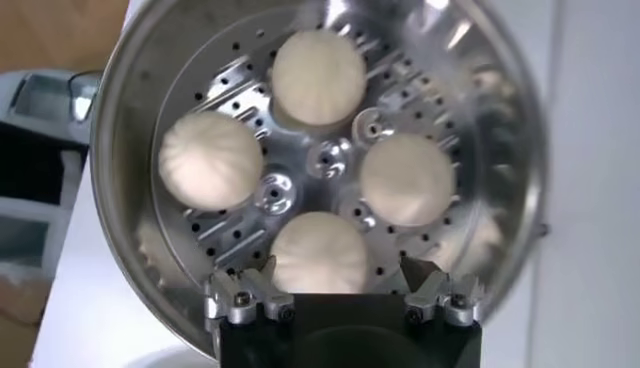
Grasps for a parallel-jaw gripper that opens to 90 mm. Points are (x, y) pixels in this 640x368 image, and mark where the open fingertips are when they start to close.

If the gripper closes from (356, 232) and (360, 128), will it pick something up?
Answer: No

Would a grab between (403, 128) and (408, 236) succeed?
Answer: Yes

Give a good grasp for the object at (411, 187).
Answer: [[382, 130], [421, 232]]

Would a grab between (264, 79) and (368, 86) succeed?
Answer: Yes

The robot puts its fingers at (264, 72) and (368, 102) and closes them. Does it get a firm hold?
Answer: Yes

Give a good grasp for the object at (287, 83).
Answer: [[263, 72], [370, 94]]

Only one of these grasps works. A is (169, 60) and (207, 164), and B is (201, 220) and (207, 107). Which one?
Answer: B

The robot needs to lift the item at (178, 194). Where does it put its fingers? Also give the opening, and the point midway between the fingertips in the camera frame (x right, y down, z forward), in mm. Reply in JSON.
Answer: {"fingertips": [[204, 221], [223, 106]], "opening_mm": 90, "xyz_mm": [-84, -17, 250]}

